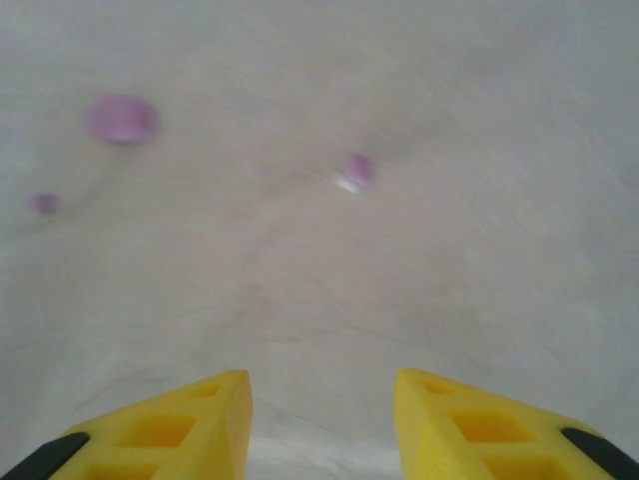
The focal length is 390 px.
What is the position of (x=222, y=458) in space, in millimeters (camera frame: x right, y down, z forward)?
(-16, 38, 68)

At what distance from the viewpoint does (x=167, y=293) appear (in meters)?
0.353

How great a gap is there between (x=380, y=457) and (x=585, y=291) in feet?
0.604

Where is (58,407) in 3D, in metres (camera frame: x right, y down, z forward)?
(-0.254, 0.165, 0.385)

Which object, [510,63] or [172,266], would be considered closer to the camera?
[510,63]

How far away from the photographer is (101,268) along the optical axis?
37.8 cm

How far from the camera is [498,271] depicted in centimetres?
27.1

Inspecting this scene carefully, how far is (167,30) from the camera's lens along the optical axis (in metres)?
0.369

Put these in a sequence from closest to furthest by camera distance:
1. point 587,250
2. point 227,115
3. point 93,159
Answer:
point 587,250, point 227,115, point 93,159

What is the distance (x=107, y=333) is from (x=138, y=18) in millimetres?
307

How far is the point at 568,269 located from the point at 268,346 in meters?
0.226

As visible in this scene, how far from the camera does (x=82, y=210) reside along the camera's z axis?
1.276 feet

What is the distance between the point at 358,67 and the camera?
12.19 inches

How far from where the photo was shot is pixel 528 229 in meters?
0.267

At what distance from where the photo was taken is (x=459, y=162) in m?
0.283

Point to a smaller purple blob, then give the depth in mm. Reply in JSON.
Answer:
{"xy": [44, 203], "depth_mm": 400}

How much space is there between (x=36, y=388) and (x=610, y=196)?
0.528m

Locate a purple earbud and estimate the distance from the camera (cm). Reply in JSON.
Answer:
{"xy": [356, 170], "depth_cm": 30.4}

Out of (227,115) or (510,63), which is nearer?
(510,63)
